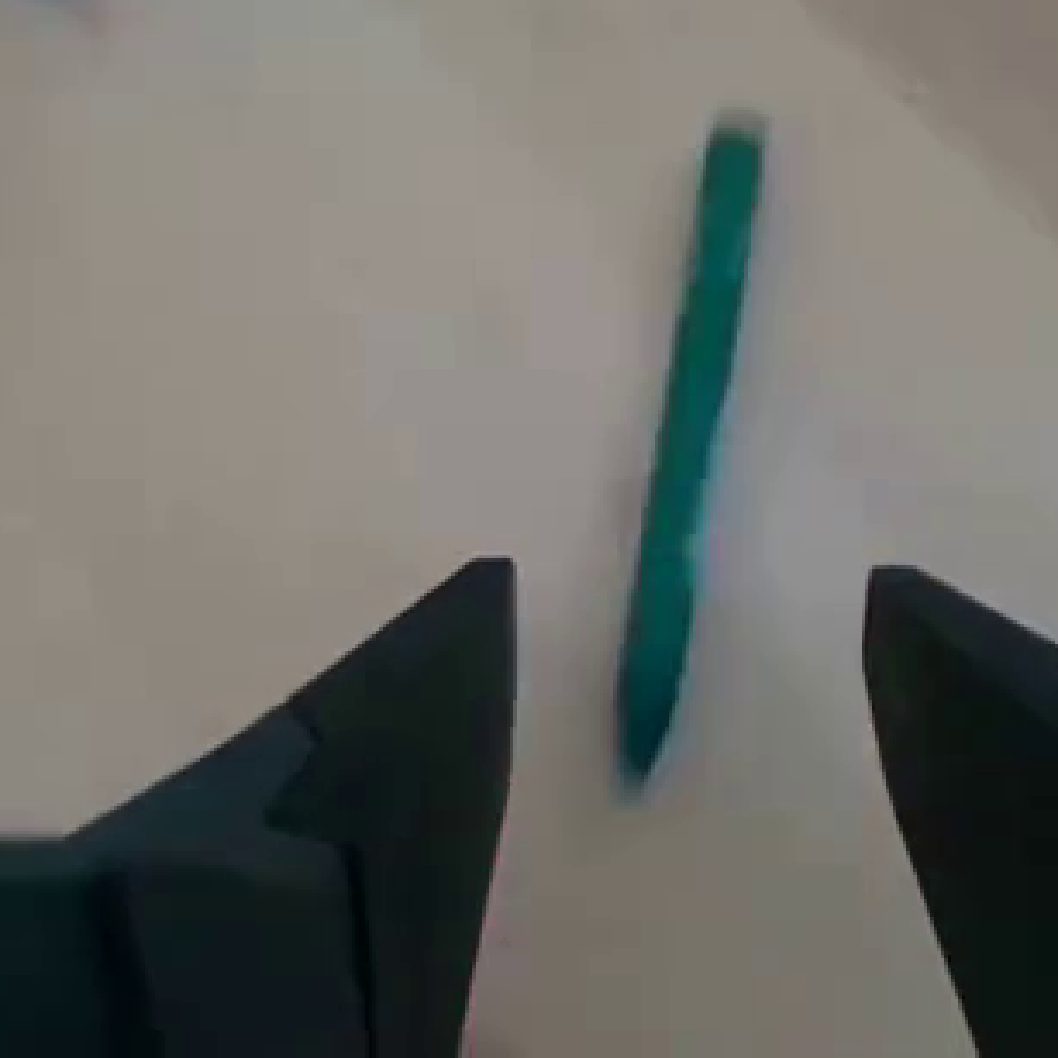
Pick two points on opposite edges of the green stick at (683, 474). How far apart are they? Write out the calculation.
True size ≈ 9.1 cm
Endpoints: (633, 787), (740, 120)
Size in pixels = √((740 - 633)² + (787 - 120)²) = 676 px
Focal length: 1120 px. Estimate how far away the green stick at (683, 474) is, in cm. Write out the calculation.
Depth = focal length × true size / size in pixels = 1120 × 9.1 / 676 = 15.1 cm
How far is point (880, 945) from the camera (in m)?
0.133
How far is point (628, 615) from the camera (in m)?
0.143
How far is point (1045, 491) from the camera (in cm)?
14.7
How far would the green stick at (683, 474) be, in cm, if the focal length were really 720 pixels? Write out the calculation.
Depth = focal length × true size / size in pixels = 720 × 9.1 / 676 = 9.7 cm
